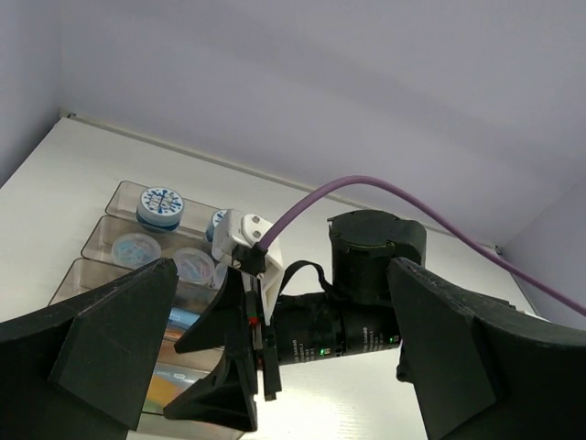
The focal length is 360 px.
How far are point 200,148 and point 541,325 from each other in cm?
78.5

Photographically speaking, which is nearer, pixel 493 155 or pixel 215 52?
pixel 215 52

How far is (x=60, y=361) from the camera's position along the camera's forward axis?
7.9 centimetres

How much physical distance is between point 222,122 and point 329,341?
0.59 m

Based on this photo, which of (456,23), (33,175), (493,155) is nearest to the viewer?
(33,175)

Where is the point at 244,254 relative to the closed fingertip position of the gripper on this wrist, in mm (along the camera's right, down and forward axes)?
(-28, 3, 92)

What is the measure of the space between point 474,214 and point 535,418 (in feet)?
3.40

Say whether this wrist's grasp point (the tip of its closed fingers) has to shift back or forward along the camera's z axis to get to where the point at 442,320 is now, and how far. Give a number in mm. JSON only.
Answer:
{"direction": "back", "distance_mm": 52}

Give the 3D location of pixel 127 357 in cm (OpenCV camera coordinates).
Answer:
(-5.2, 4.1, 11.0)

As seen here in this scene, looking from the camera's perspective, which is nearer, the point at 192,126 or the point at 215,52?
the point at 215,52

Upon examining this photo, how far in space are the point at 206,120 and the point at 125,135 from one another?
16.5 cm

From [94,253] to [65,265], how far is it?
0.205 ft

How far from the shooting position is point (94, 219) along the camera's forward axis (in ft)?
1.75

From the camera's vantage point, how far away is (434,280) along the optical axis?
0.366 ft

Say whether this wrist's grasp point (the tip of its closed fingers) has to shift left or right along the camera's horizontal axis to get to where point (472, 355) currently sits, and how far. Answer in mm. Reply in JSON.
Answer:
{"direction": "right", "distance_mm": 46}

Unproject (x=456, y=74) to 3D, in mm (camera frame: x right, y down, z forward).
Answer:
(323, -301, 712)

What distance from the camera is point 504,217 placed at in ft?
3.31

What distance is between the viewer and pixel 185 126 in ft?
2.46

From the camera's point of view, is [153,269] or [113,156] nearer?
[153,269]

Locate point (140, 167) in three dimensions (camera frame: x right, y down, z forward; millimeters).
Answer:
(-284, -106, 654)

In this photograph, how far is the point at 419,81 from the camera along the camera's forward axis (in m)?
0.72

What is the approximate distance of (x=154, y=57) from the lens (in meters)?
0.65

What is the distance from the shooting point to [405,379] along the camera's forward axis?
0.906 feet

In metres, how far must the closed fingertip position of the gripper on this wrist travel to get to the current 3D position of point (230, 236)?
0.10

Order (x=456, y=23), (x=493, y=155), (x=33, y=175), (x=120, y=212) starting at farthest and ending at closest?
(x=493, y=155), (x=456, y=23), (x=33, y=175), (x=120, y=212)

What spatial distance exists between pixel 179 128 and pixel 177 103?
57mm

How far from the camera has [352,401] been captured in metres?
0.50
